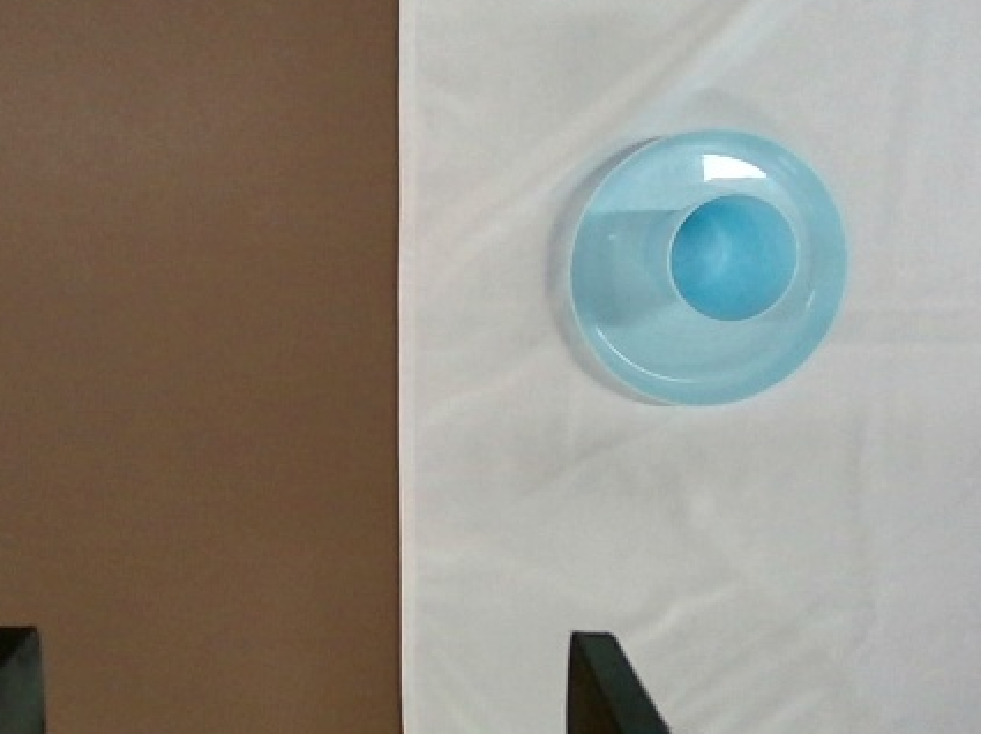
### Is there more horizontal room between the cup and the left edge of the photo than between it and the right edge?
Yes

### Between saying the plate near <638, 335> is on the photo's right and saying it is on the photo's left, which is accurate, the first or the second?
The first

